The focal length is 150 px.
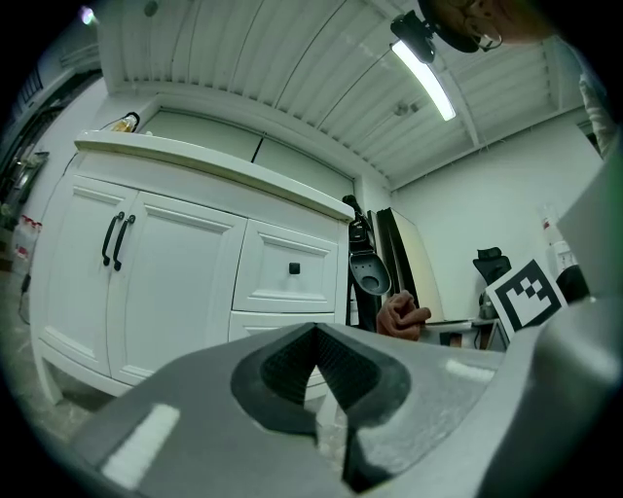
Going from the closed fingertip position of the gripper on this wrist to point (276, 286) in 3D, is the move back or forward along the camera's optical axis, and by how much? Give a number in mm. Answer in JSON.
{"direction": "forward", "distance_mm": 257}

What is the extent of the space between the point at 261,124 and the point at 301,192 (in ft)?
7.18

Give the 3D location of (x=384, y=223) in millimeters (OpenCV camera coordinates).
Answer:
(1068, -380, 2013)

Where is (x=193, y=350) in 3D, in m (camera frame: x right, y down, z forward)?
(-0.259, 0.222, 0.228)

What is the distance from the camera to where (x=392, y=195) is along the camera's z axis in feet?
9.07

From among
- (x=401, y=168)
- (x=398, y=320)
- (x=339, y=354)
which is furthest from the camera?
(x=401, y=168)

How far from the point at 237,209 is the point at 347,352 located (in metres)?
0.38

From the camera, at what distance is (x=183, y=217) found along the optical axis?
0.889 feet

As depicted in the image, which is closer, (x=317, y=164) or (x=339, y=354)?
(x=339, y=354)

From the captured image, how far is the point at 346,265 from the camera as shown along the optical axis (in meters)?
0.50

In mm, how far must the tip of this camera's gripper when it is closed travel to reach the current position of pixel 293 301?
287

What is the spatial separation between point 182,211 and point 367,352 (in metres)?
0.42

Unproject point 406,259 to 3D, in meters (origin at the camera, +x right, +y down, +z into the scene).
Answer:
(1.172, 0.128, 1.646)

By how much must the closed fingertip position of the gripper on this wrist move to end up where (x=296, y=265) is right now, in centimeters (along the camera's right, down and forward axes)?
(-5.1, -1.0, 27.6)

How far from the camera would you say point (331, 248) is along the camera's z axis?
0.47 meters

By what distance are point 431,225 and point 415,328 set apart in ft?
8.95

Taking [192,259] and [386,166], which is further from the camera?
[386,166]

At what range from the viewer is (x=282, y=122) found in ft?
5.71

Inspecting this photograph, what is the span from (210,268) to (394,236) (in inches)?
81.47

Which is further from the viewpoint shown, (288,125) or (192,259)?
(288,125)

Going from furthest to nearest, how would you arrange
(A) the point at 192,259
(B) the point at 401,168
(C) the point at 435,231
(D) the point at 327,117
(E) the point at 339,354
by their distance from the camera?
(B) the point at 401,168 → (C) the point at 435,231 → (D) the point at 327,117 → (A) the point at 192,259 → (E) the point at 339,354

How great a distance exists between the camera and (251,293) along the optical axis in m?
0.33

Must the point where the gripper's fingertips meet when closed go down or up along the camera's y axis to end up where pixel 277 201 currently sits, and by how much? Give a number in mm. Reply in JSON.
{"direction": "up", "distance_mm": 192}

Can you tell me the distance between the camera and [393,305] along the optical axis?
0.17 meters

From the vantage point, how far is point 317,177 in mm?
2173

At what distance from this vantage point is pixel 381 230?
6.742 ft

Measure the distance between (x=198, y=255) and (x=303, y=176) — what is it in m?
2.07
